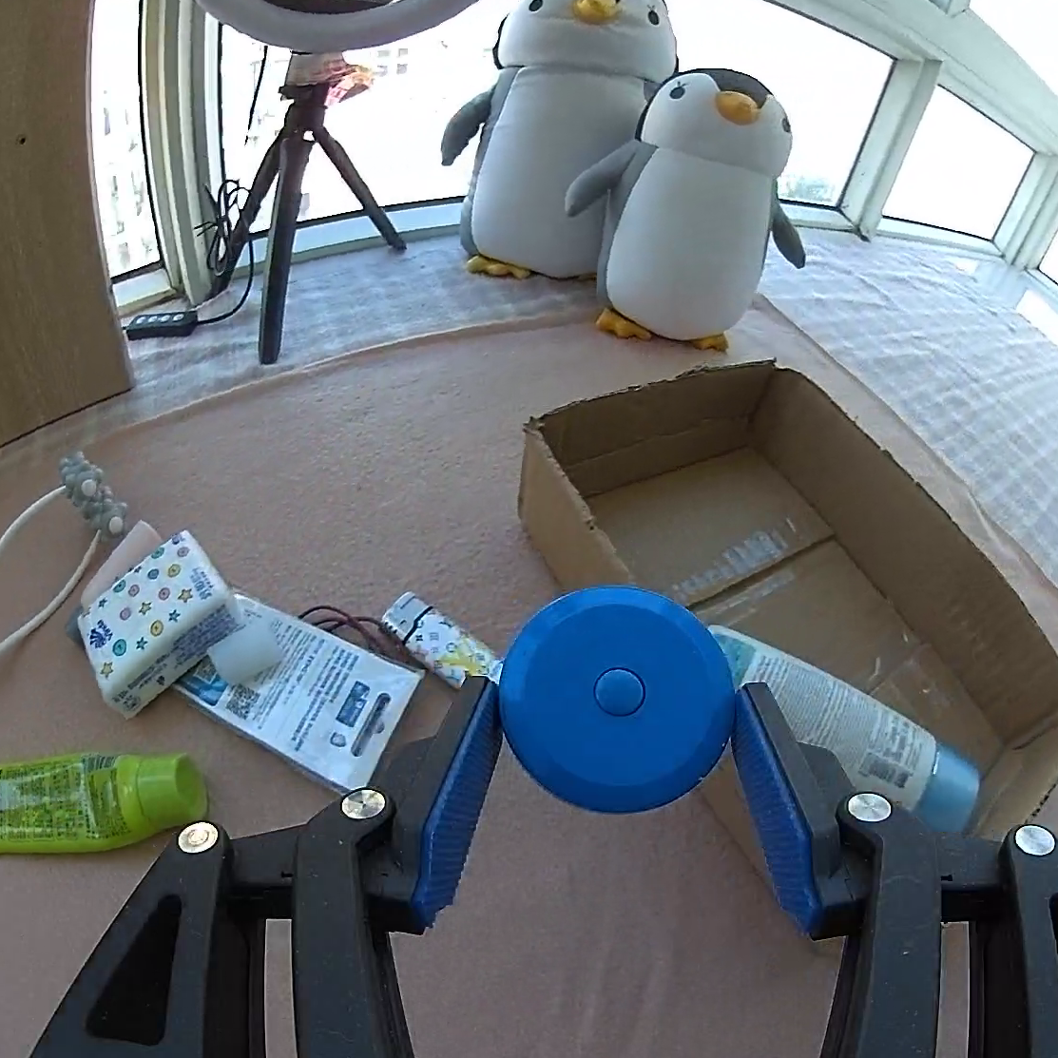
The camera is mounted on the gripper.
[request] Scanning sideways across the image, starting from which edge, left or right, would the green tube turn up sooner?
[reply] left
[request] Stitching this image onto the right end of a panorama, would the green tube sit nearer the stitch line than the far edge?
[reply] yes
